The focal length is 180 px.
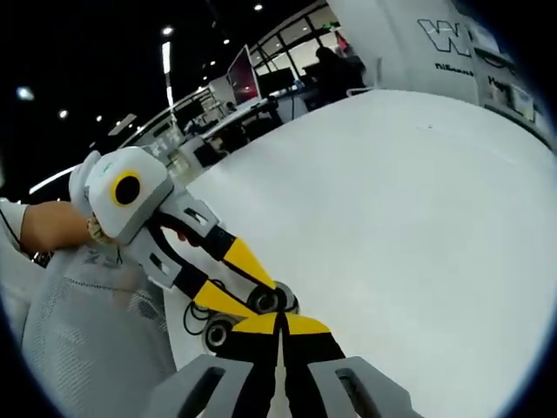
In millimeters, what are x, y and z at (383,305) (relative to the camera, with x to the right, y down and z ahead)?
(80, 65, 116)

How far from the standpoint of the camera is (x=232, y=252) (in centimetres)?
14.0

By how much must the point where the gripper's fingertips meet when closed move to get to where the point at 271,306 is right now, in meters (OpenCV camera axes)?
(-0.011, 0.005, 0.008)

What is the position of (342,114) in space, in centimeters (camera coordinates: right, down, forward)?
(19.6, -34.0, 49.1)

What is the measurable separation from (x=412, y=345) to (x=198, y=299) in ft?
0.54

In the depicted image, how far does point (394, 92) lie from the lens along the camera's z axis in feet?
1.98

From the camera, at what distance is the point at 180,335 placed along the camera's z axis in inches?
6.09

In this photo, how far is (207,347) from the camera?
0.12 meters

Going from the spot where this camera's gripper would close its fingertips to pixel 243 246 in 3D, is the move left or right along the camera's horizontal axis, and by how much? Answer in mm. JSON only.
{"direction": "left", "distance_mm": 34}

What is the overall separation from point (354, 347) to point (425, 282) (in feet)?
0.25

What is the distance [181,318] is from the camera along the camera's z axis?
17.2 centimetres

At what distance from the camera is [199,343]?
143 millimetres

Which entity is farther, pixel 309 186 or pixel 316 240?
pixel 309 186

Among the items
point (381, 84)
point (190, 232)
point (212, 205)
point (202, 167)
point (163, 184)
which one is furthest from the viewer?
point (202, 167)

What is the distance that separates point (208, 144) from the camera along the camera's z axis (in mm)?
3069

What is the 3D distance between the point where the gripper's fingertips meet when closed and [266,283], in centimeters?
2.3

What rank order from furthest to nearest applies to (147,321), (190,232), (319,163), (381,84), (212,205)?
(381,84) > (212,205) > (319,163) > (147,321) > (190,232)

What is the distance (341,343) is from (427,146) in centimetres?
33.2

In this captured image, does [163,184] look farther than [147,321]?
No

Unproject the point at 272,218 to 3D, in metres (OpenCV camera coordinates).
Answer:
(-0.011, -0.004, 0.240)

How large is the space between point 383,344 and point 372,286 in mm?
50

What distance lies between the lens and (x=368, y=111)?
454mm

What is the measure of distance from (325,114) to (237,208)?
1.593 ft

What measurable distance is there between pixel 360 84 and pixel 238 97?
1517mm

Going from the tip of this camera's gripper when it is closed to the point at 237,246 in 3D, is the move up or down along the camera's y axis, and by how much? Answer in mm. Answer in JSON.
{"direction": "up", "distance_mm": 42}

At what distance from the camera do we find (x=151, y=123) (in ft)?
11.48
